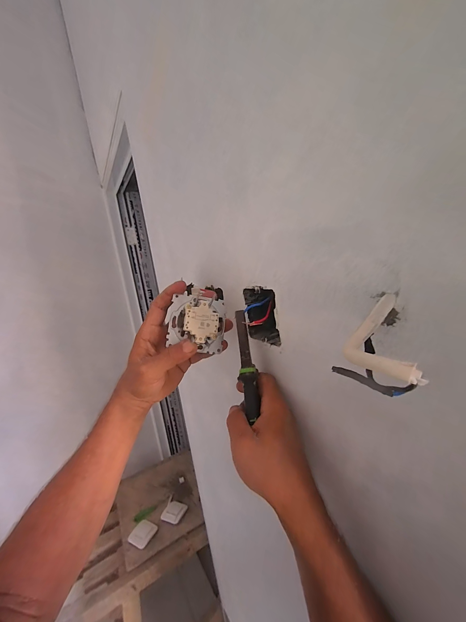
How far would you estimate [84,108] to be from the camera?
1.095 meters

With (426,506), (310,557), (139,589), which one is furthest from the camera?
(139,589)

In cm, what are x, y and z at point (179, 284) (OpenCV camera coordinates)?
(-6.7, -3.3, 32.0)

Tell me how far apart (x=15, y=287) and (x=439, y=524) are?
144.3 centimetres

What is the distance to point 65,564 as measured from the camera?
26.7 cm

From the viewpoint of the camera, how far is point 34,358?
1.165 meters

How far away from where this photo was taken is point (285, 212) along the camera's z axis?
24.4 cm

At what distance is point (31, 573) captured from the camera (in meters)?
0.250

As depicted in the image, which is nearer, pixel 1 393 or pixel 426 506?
pixel 426 506

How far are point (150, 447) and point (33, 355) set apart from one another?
0.841 meters

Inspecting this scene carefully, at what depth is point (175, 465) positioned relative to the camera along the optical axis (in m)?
1.199

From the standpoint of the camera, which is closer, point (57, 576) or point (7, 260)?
point (57, 576)

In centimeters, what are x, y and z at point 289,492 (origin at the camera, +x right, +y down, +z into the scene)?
(4.8, 15.6, 22.1)

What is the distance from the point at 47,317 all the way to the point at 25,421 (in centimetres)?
48.6

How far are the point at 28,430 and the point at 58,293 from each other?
64.9cm

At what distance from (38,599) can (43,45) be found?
1.554m

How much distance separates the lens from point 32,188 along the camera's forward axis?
1068 mm

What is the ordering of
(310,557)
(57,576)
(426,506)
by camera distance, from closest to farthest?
(426,506) → (310,557) → (57,576)

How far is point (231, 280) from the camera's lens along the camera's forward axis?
34.7 cm

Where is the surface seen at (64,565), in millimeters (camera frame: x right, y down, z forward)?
(-175, 263, 265)

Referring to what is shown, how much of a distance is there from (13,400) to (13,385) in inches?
2.71

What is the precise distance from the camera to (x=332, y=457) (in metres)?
0.249

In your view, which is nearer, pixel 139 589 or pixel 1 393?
pixel 139 589
